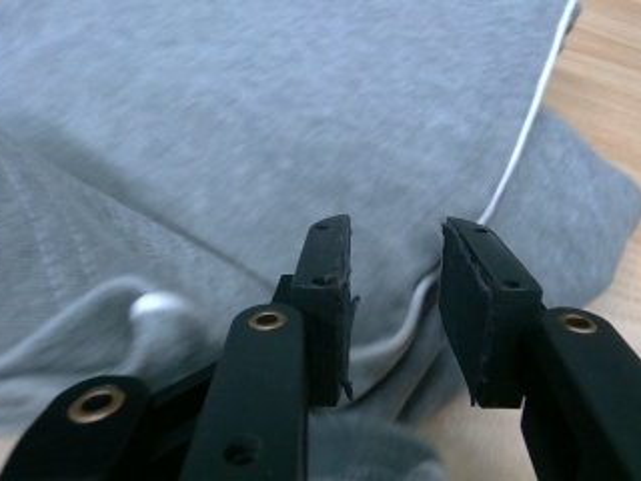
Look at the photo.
Question: I want to know how far the spot at [537, 435] is from the camera.
A: 122 mm B: 66 mm C: 36 mm D: 19 mm
Answer: B: 66 mm

Question: Would you say the spot at [247, 187] lies more than 340 mm from where the camera is?
A: No B: Yes
Answer: A: No

Question: Is it the spot at [147, 69] or the spot at [399, 373] that's closer to the camera?
A: the spot at [147, 69] B: the spot at [399, 373]
Answer: B: the spot at [399, 373]

Question: Hey, which is nearer the camera, the spot at [363, 193] or the spot at [457, 85]?
A: the spot at [457, 85] B: the spot at [363, 193]
Answer: B: the spot at [363, 193]

